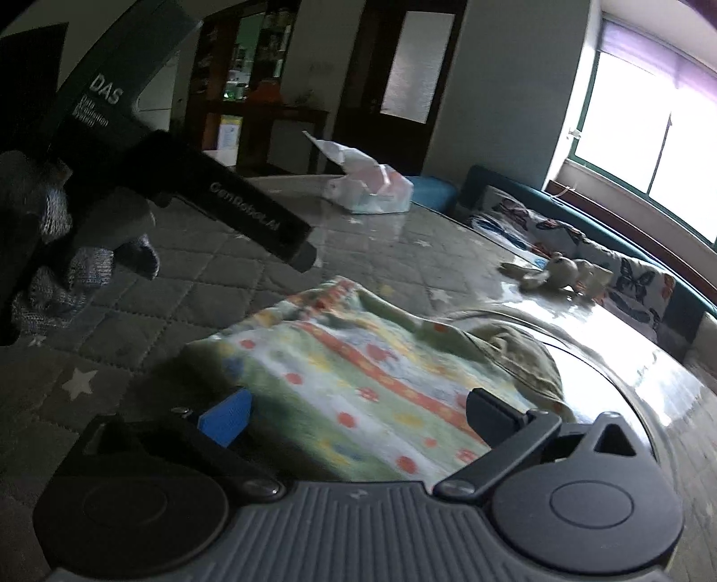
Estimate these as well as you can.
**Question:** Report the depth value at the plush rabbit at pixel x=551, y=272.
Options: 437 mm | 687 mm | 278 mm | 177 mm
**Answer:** 437 mm

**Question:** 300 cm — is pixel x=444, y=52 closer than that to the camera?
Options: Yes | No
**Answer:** Yes

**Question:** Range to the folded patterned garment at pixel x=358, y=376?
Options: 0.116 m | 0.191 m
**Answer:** 0.191 m

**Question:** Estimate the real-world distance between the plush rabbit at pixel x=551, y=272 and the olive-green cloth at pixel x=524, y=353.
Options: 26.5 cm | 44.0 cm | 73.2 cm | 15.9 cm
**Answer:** 26.5 cm

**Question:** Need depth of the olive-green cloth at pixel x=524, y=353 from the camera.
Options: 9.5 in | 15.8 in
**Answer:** 9.5 in

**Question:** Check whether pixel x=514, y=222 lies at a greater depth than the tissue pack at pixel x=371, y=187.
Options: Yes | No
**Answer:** Yes

